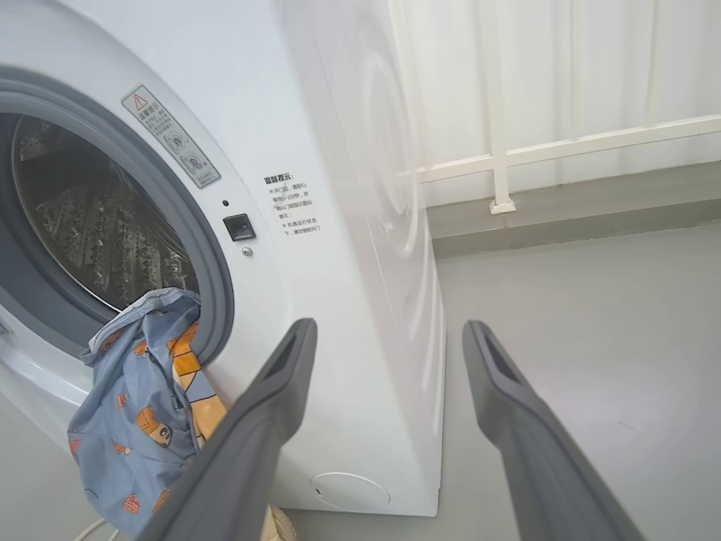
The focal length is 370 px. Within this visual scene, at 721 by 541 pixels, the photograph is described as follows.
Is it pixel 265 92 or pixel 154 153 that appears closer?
pixel 265 92

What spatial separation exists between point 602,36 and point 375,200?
904mm

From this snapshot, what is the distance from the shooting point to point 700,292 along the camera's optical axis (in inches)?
27.46

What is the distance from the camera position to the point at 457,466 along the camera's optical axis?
54.7cm

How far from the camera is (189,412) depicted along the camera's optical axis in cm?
39.8

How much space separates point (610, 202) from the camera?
990 millimetres

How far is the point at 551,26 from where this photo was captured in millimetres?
853

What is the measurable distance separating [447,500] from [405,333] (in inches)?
11.27

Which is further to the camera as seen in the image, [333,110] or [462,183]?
[462,183]

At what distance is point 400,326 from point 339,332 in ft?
0.28

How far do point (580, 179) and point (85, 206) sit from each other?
125.2 cm

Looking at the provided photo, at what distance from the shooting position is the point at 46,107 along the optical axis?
0.28m

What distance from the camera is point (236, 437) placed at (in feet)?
0.22

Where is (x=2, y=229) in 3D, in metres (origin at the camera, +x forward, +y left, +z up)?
(0.424, 0.412, 0.047)

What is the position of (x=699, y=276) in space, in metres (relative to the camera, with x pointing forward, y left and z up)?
(0.733, -0.720, -0.014)

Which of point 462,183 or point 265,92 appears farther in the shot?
point 462,183

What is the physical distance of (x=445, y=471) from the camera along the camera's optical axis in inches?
21.47

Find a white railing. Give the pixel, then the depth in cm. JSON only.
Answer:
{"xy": [498, 149], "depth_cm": 97.4}
